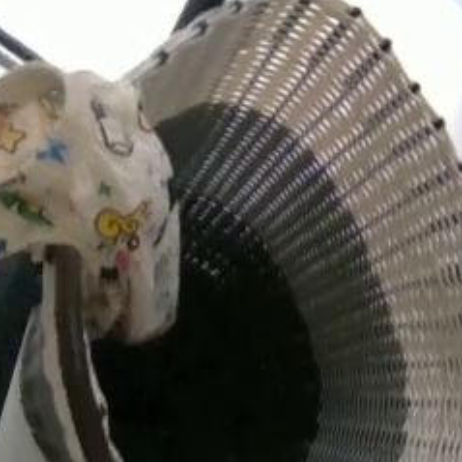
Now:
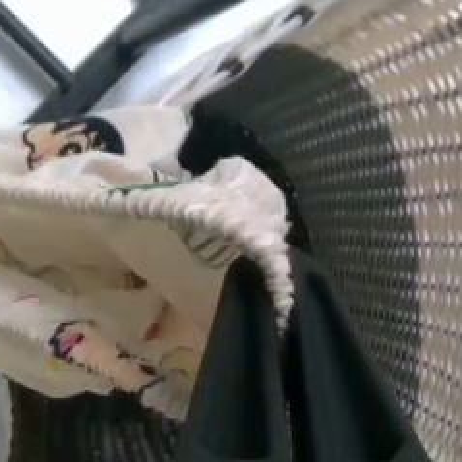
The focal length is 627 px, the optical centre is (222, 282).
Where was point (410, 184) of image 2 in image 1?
[348, 202]
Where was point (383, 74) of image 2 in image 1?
[297, 121]
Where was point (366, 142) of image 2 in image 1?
[305, 182]
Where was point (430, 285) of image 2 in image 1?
[391, 277]
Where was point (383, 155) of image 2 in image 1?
[321, 188]
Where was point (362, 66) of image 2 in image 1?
[280, 120]
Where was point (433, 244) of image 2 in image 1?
[382, 242]
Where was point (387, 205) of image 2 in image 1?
[338, 228]
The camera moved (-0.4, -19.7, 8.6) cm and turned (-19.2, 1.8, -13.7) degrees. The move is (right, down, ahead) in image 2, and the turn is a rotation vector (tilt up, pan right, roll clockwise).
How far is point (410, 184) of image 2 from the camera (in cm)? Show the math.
Match in image 1: (348, 202)
Lens distortion: small
With the camera's turn undone = (348, 202) rotated by (19.2, -1.8, 13.7) degrees = (382, 8)
Parallax in y = 8 - 184 = -176 px
Pixels from centre = 8 - 282 = -274 px
Depth = (focal length · move down - pixels from centre · move ahead) / parallax = (627 · (-19.7) - (-274) · 8.6) / (-176) = (-12351.9 - (-2356.4)) / (-176) = -9995.5 / (-176) = 56.8 cm
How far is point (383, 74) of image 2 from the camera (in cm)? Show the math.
Match in image 1: (297, 121)
Lens distortion: small
With the camera's turn undone = (297, 121) rotated by (19.2, -1.8, 13.7) degrees = (356, -105)
Parallax in y = -105 - 74 = -179 px
Pixels from centre = -105 - 282 = -387 px
Depth = (focal length · move down - pixels from centre · move ahead) / parallax = (627 · (-19.7) - (-387) · 8.6) / (-179) = (-12351.9 - (-3328.2)) / (-179) = -9023.7 / (-179) = 50.4 cm
